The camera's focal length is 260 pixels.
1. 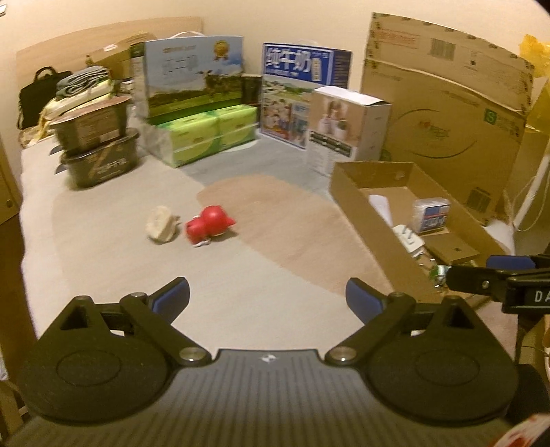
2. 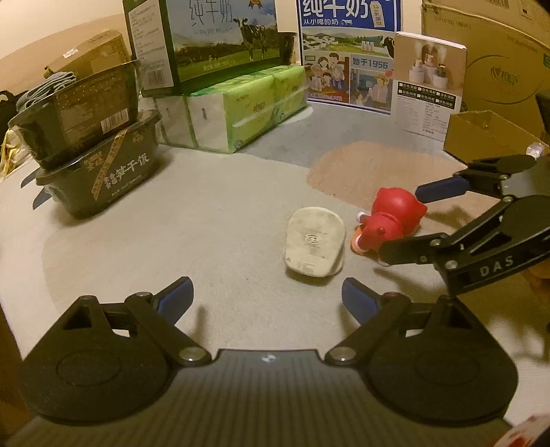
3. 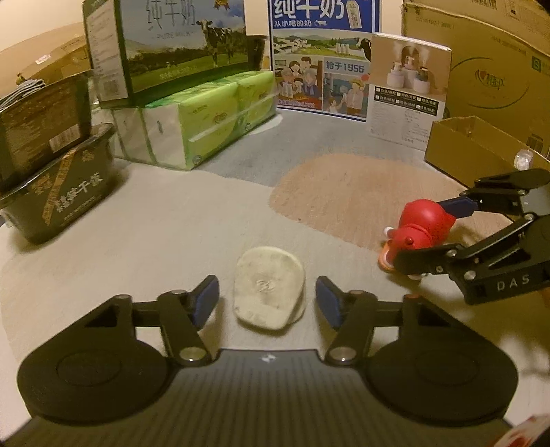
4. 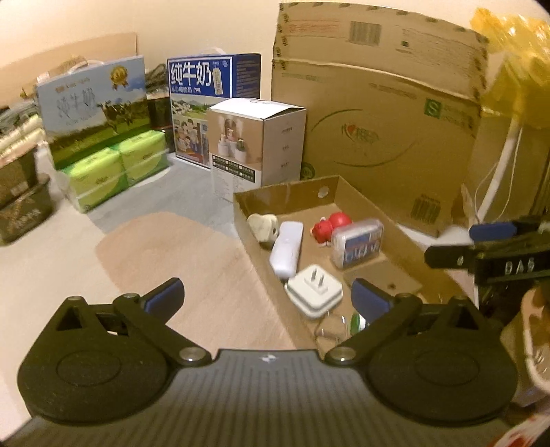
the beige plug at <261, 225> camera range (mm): 381
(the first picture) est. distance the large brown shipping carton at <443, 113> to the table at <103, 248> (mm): 677
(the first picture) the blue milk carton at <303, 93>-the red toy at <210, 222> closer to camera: red toy
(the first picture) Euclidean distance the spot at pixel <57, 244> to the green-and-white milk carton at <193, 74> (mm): 461
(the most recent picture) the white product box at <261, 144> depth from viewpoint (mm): 384
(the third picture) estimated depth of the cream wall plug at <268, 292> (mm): 146
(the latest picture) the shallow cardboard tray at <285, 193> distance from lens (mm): 441
